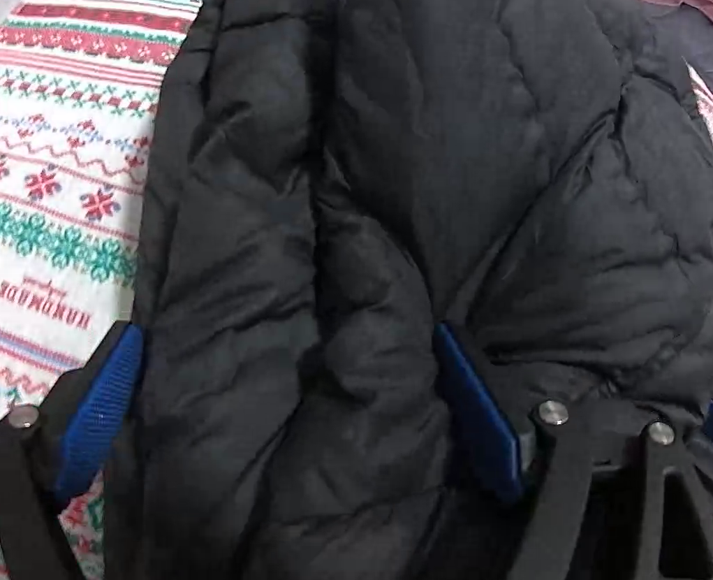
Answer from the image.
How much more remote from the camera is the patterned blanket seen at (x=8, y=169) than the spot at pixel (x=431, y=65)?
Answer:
1.0 inches
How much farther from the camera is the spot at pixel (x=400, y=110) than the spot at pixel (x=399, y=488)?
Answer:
0.8 inches
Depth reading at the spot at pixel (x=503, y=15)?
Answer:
4.6 inches
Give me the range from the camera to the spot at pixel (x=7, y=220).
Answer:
5.2 inches
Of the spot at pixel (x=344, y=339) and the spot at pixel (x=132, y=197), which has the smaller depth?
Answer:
the spot at pixel (x=344, y=339)
